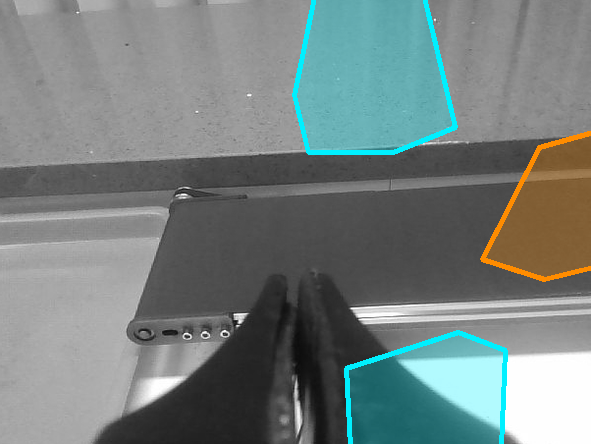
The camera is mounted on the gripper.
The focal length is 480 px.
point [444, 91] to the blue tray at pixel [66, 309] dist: 0.499 m
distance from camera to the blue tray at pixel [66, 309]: 0.483 m
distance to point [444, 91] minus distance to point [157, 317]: 0.229 m
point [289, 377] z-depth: 0.089 m
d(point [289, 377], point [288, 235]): 0.353 m
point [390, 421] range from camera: 0.064 m
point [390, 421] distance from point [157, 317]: 0.338 m
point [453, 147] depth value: 0.508 m
